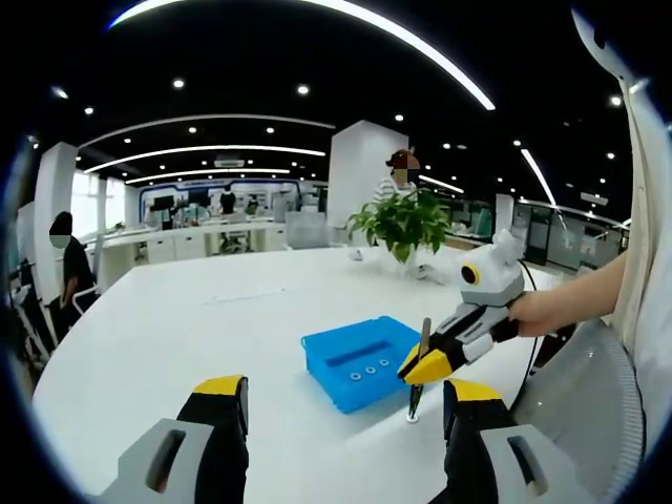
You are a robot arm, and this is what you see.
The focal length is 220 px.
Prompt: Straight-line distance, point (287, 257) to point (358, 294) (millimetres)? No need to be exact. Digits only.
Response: 508

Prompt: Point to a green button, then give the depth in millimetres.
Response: no green button in this image

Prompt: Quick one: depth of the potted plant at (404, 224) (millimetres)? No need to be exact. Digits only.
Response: 710

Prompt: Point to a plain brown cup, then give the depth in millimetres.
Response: plain brown cup not visible

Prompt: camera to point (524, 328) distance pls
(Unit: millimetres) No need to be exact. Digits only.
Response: 207

